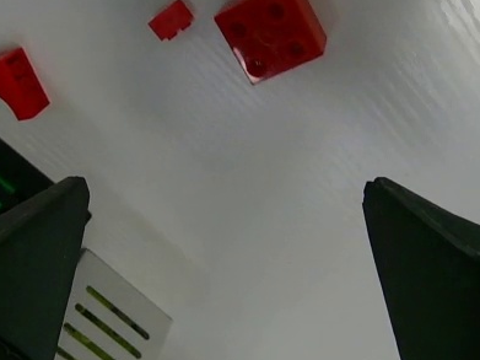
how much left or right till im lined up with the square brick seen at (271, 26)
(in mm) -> 18 to the right
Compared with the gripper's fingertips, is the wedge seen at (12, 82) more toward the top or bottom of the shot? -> top
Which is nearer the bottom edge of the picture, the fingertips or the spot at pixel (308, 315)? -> the spot at pixel (308, 315)
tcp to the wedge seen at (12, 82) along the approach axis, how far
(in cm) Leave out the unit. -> 8
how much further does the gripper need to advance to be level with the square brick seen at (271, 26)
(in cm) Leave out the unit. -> 6
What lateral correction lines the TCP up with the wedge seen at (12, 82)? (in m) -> 0.10 to the left
